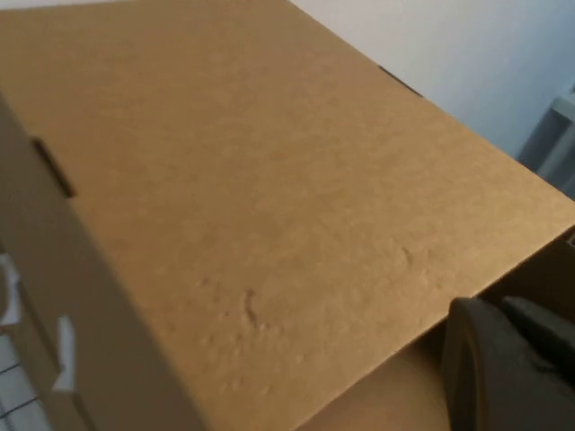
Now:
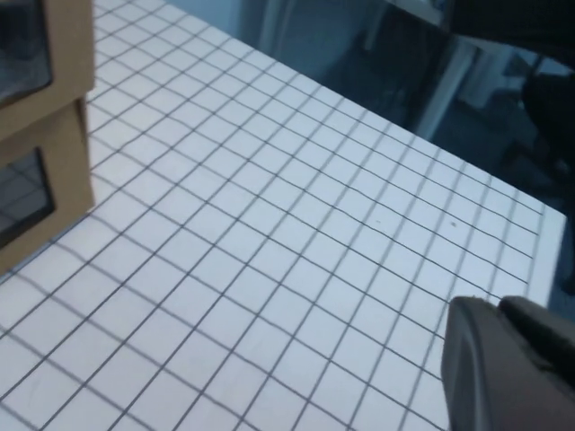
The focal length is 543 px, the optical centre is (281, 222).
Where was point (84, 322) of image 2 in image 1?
out of view
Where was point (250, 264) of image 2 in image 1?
out of view
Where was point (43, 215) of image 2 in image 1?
out of view
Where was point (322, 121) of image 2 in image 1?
out of view
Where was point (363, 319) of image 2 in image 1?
out of view
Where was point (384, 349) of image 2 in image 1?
out of view
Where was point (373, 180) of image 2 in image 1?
out of view
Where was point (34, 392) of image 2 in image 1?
out of view
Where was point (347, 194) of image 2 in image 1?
out of view
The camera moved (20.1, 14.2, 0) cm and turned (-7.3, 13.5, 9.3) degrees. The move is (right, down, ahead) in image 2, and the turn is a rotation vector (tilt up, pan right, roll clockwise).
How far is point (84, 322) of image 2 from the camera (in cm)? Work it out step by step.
Same point in image 1: out of view, so can't triangulate
Estimated depth ≈ 44.3 cm
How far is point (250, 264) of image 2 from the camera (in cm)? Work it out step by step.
Same point in image 1: out of view, so can't triangulate
Estimated depth ≈ 52.4 cm
